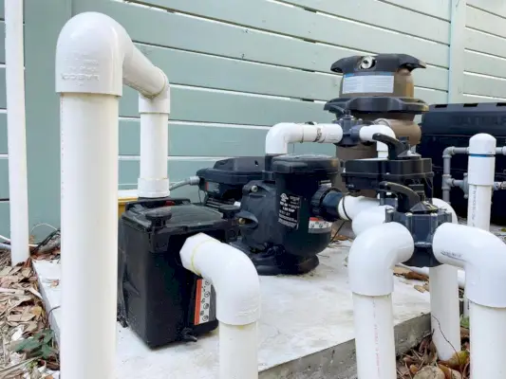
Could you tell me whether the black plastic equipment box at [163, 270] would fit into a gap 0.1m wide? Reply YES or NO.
NO
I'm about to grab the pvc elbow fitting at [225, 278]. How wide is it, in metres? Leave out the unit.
0.08
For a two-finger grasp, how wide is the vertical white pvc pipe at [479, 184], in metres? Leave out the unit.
0.06
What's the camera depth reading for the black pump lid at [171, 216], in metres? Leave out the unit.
1.42
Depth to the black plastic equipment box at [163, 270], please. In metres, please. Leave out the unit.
1.41
